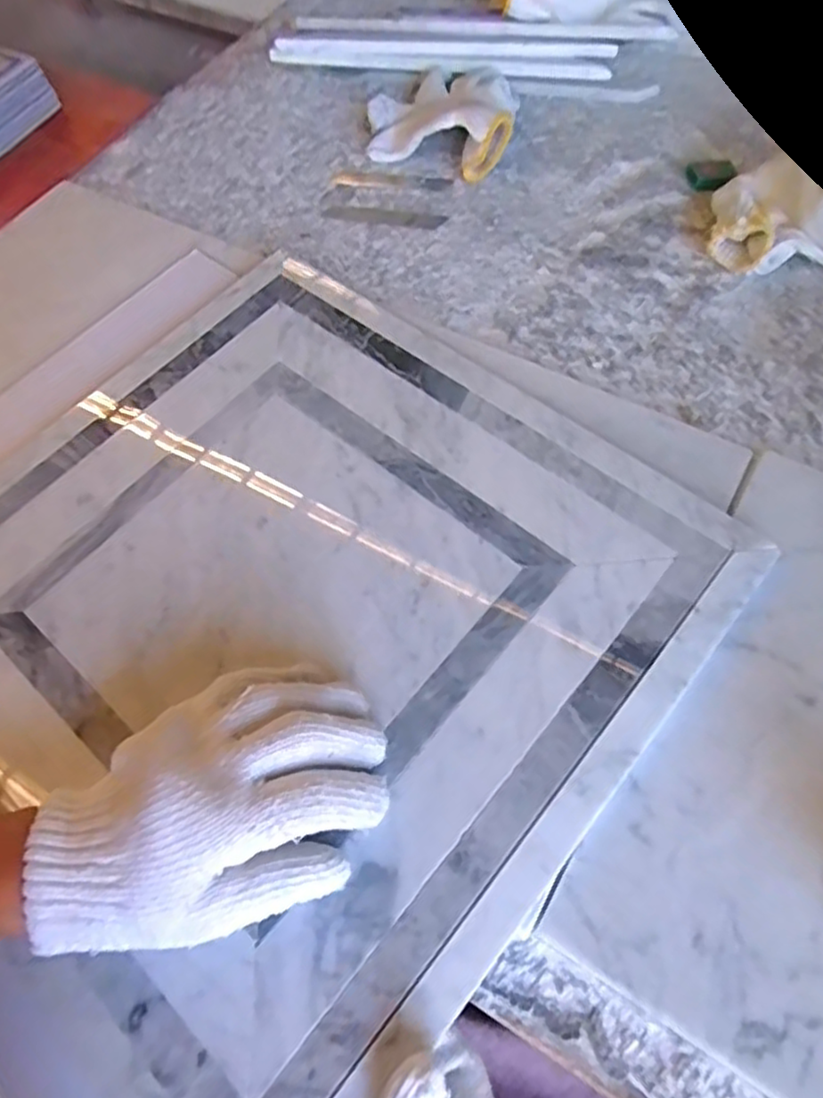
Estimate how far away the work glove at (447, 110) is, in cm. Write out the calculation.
Opposite edges: (366, 114), (516, 114)
True size ≈ 12.8 cm
Size in pixels = 516 − 366 = 150 px
Focal length ≈ 660 px
Distance from the camera = focal length × true size ÷ size in pixels = 660 × 12.8 ÷ 150 = 56.3 cm
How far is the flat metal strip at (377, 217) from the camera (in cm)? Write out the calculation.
Opposite edges: (323, 210), (444, 224)
True size ≈ 9.9 cm
Size in pixels = √((444 − 323)² + (224 − 210)²) = 122 px
Distance from the camera = focal length × true size ÷ size in pixels = 660 × 9.9 ÷ 122 = 53.6 cm
